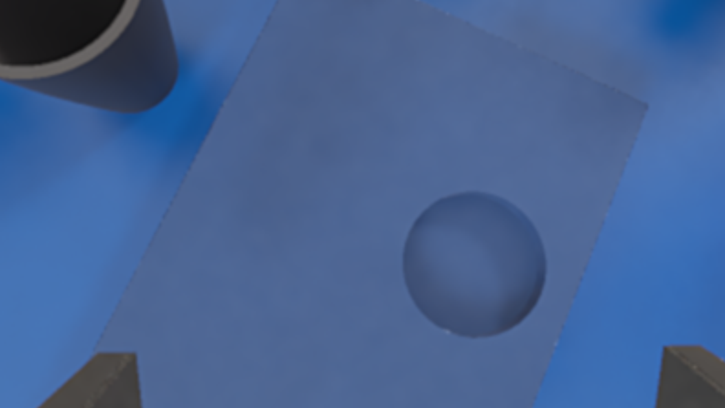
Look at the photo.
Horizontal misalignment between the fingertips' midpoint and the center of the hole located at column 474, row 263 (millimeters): 36
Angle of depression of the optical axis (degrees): 82
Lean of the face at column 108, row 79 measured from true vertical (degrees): 8
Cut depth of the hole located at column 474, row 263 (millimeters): 7
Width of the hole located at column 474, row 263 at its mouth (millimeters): 42
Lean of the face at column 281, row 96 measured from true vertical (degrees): 90
